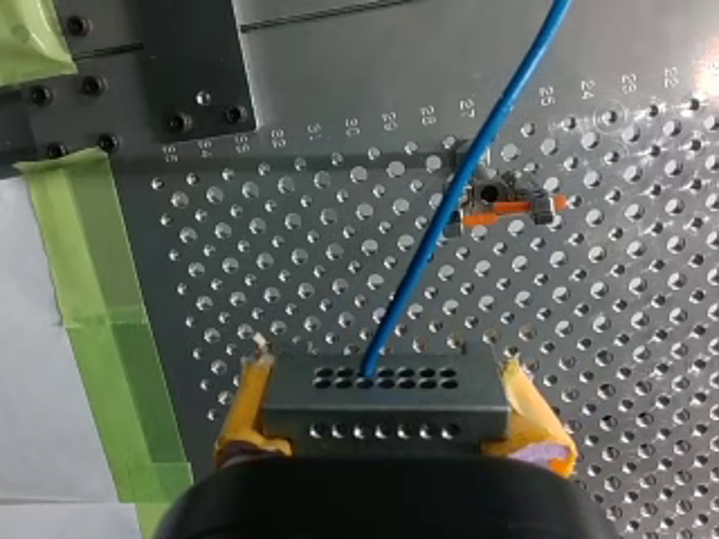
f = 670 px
Operator: For the surface at 270,232 and the orange-tipped clip near 508,207, which is farther from the camera?
Robot: surface at 270,232
Operator: Roughly how far is the orange-tipped clip near 508,207 from the surface at 270,232 in the actual scene (cm)? Leave out the unit.
Robot: 19.9
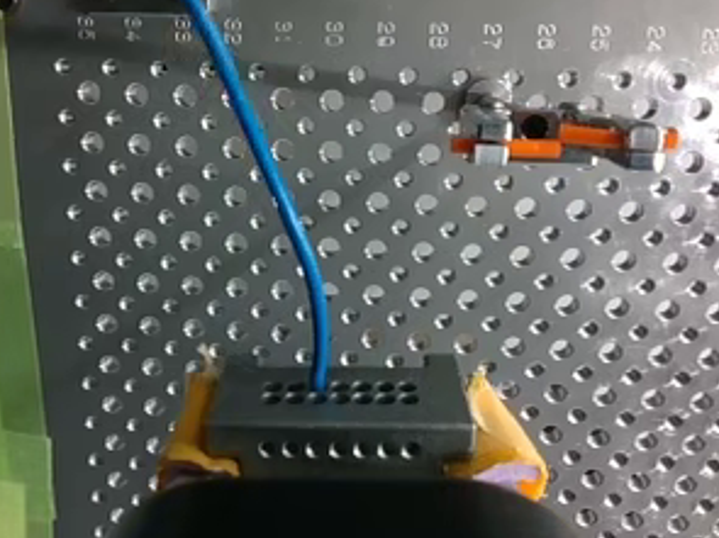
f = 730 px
Operator: For the surface at 335,266 and the small orange-and-metal clip near 556,142, which is farther from the camera?
Robot: surface at 335,266
Operator: Roughly how far is the small orange-and-metal clip near 556,142 from the dark grey rectangular connector near 342,415 in the actual scene (cm)? Leave out the unit.
Robot: 6.6
